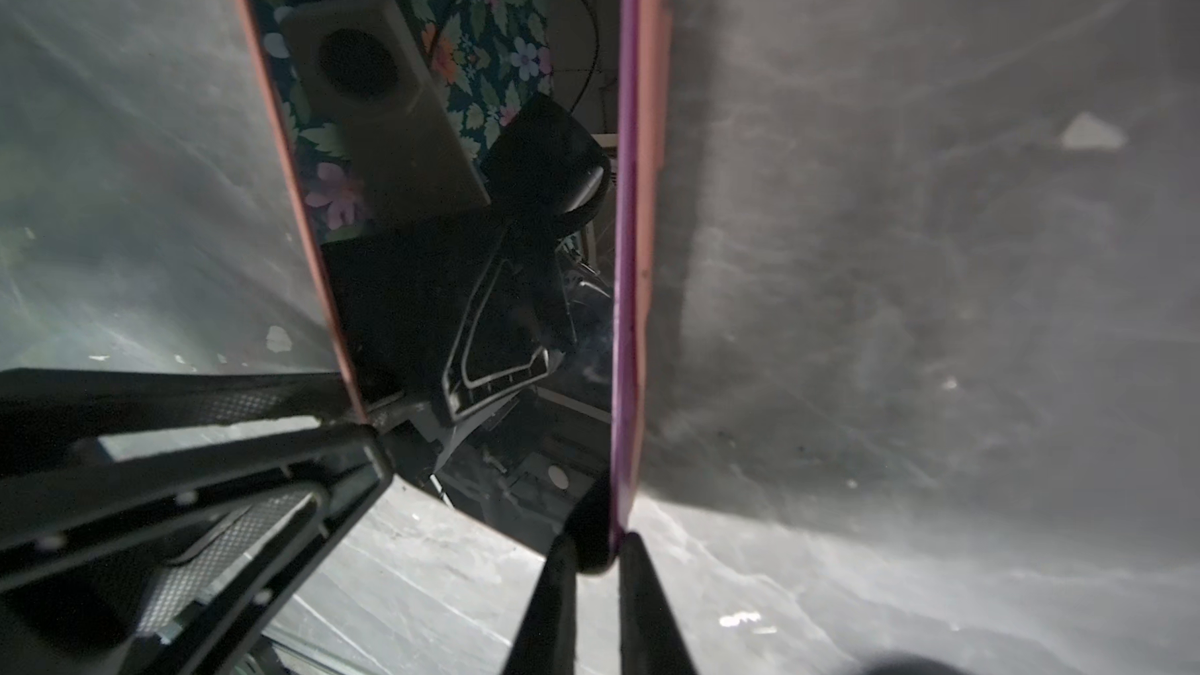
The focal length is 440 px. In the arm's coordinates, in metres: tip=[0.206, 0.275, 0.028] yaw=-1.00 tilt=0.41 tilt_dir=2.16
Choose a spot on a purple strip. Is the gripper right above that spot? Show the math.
Purple strip: at (625, 192)
Going straight down, the gripper lands at: (618, 484)
Offset right in the image ≈ 0.001 m
Offset up in the image ≈ 0.070 m
Image right, in the arm's axes = (cos(yaw), sin(yaw)) = (cos(-1.00), sin(-1.00)) = (0.540, -0.841)
Image up, in the arm's axes = (-sin(yaw), cos(yaw)) = (0.841, 0.540)
Move = offset right * image right + offset up * image up = 0.001 * (0.540, -0.841) + 0.070 * (0.841, 0.540) = (0.059, 0.037) m
New position = tip + move = (0.206, 0.275) + (0.059, 0.037) = (0.265, 0.312) m
Distance to move = sqrt(0.059^2 + 0.037^2) = 0.070 m
Lined up (within 0.02 m)? 0.070 >= 0.02, so no
